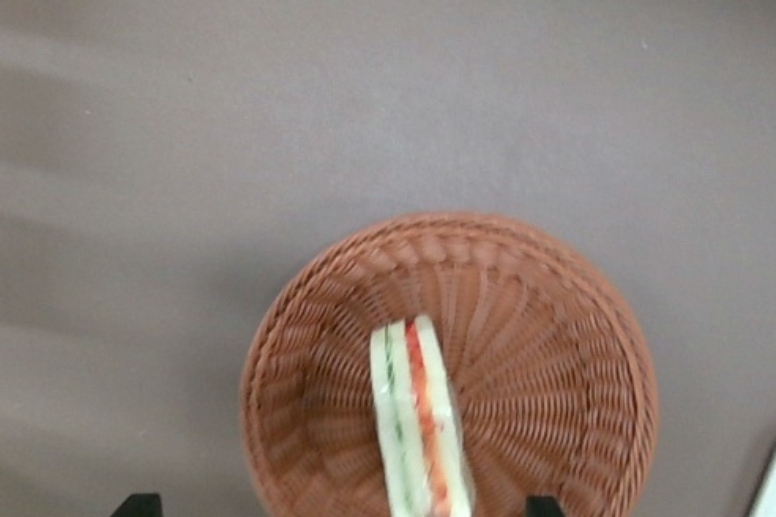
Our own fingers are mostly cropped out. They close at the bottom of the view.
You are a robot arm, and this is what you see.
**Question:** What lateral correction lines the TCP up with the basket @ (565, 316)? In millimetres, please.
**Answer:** Right 140 millimetres

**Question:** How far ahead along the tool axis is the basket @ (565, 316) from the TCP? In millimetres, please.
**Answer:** 290 millimetres

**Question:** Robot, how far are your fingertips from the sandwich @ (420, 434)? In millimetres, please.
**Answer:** 233 millimetres

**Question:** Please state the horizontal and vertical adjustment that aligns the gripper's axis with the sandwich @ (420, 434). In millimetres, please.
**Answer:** Right 30 millimetres; down 66 millimetres

